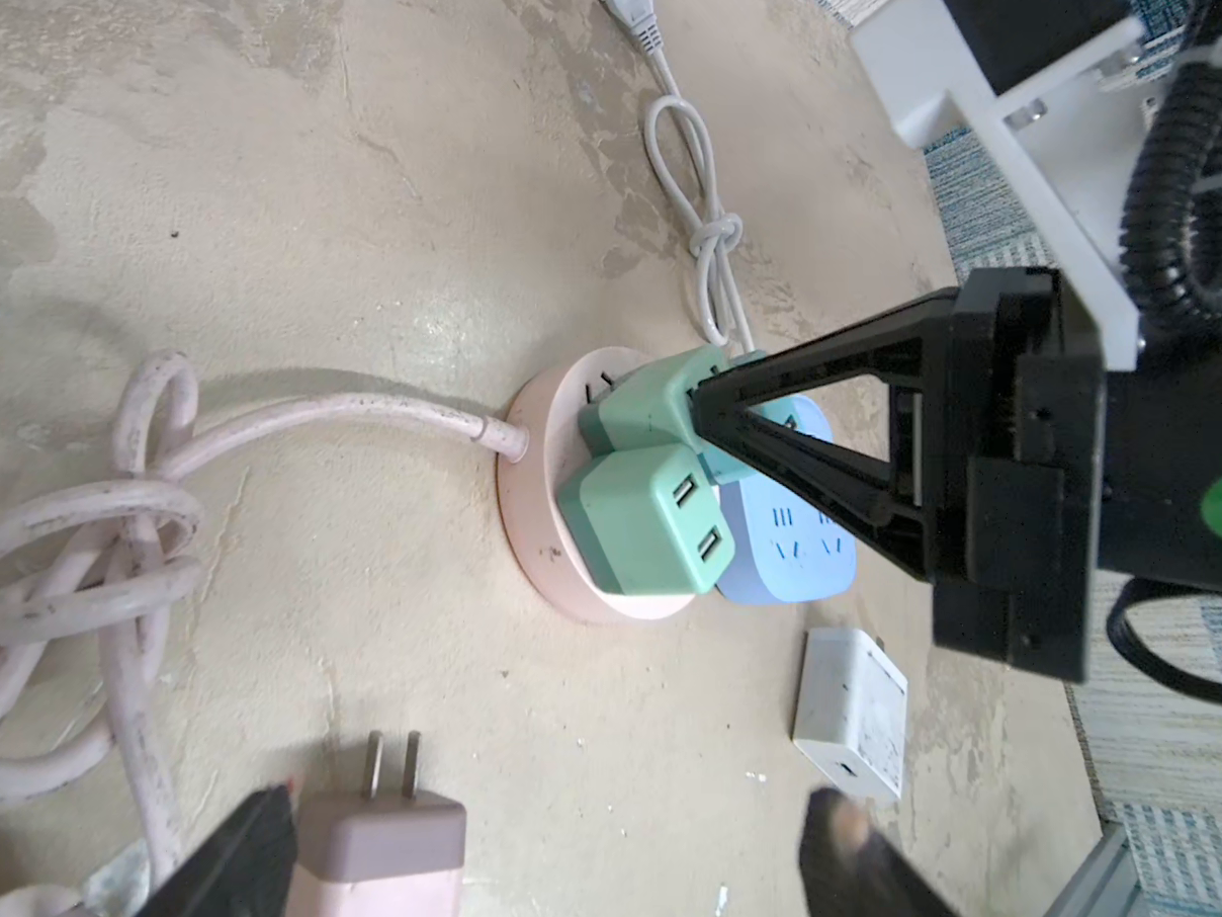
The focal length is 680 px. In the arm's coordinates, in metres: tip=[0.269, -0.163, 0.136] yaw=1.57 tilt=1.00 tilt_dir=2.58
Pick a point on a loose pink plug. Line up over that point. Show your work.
Loose pink plug: pixel (383, 878)
Going straight down, the gripper lands at: (247, 683)
Offset right in the image: about 0.030 m
Offset up in the image: about -0.042 m
Image right, in the arm's axes = (cos(yaw), sin(yaw)) = (cos(1.57), sin(1.57)) = (0.001, 1.000)
Image up, in the arm's axes = (-sin(yaw), cos(yaw)) = (-1.000, 0.001)
Move = offset right * image right + offset up * image up = 0.030 * (0.001, 1.000) + (-0.042) * (-1.000, 0.001) = (0.042, 0.030) m
Target = tip + move = (0.269, -0.163) + (0.042, 0.030) = (0.311, -0.133) m
Distance to move = sqrt(0.042^2 + 0.030^2) = 0.052 m
Already lined up (within 0.02 m)? 0.052 >= 0.02, so no
